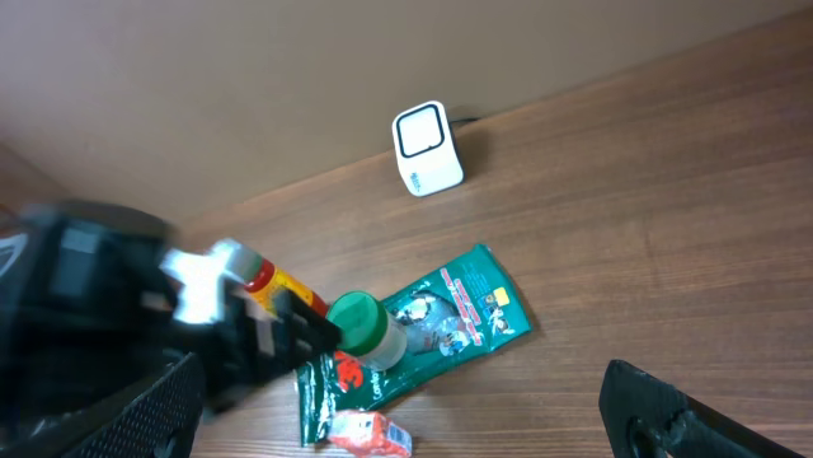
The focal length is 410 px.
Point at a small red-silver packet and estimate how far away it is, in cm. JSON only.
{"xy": [365, 433], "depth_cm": 37.1}
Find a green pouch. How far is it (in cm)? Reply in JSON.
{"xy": [459, 312], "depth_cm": 47.0}
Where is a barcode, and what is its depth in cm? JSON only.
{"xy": [396, 434], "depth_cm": 39.5}
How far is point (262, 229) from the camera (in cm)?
80.3
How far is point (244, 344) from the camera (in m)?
0.288
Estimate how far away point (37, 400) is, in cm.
21.3
